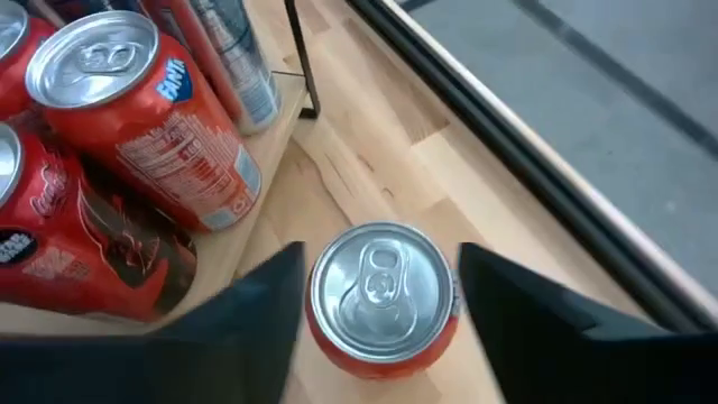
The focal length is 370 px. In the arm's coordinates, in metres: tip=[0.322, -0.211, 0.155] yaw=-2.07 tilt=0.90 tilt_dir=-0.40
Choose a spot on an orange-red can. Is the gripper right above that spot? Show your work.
Orange-red can: pixel (383, 291)
Going straight down, the gripper lands at: (394, 293)
Gap right in the picture ≈ -0.004 m
Gap up in the picture ≈ 0.001 m
Picture right, in the arm's axes = (cos(yaw), sin(yaw)) = (cos(-2.07), sin(-2.07)) = (-0.479, -0.878)
Picture up, in the arm's axes = (-sin(yaw), cos(yaw)) = (0.878, -0.479)
Move = gap right * picture right + gap up * picture up = -0.004 * (-0.479, -0.878) + 0.001 * (0.878, -0.479) = (0.003, 0.003) m
Goal = tip + move = (0.322, -0.211) + (0.003, 0.003) = (0.325, -0.208) m
Length of the move = sqrt(0.003^2 + 0.003^2) = 0.004 m
Lined up (within 0.02 m)? 0.004 < 0.02, so yes
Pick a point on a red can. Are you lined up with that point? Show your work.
Red can: pixel (116, 82)
Going straight down, the gripper lands at: (394, 293)
Gap right in the picture ≈ -0.102 m
Gap up in the picture ≈ 0.071 m
Picture right, in the arm's axes = (cos(yaw), sin(yaw)) = (cos(-2.07), sin(-2.07)) = (-0.479, -0.878)
Picture up, in the arm's axes = (-sin(yaw), cos(yaw)) = (0.878, -0.479)
Move = gap right * picture right + gap up * picture up = -0.102 * (-0.479, -0.878) + 0.071 * (0.878, -0.479) = (0.111, 0.056) m
Goal = tip + move = (0.322, -0.211) + (0.111, 0.056) = (0.433, -0.155) m
Length of the move = sqrt(0.111^2 + 0.056^2) = 0.124 m
Lined up (within 0.02 m)? 0.124 >= 0.02, so no
